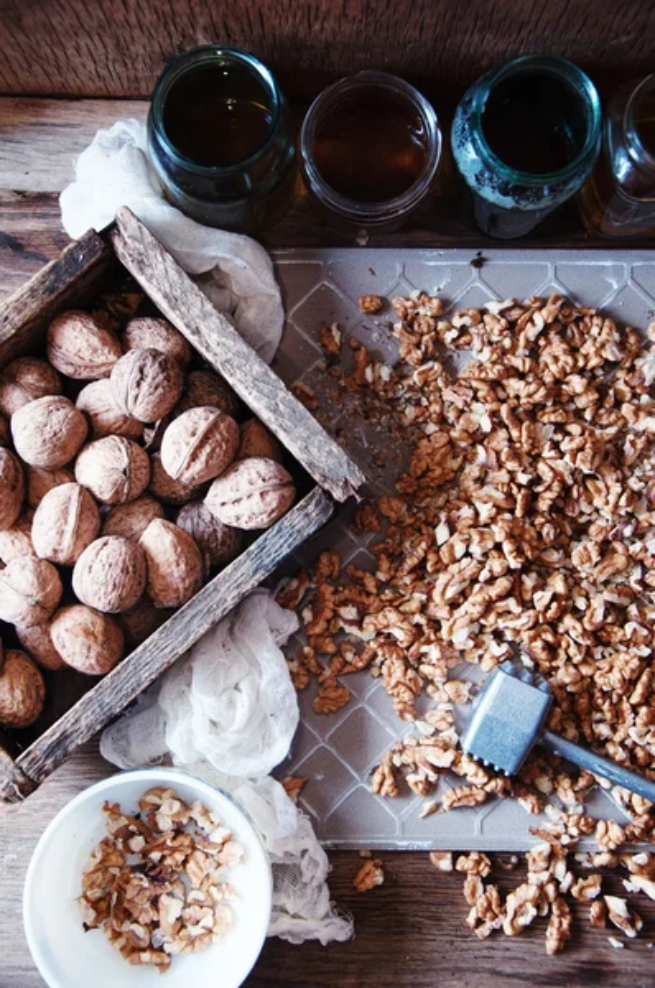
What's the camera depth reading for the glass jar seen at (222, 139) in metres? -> 0.726 metres.
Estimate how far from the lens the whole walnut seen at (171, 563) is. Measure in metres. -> 0.676 metres.
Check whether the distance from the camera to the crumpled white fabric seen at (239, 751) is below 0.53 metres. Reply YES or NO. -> NO.
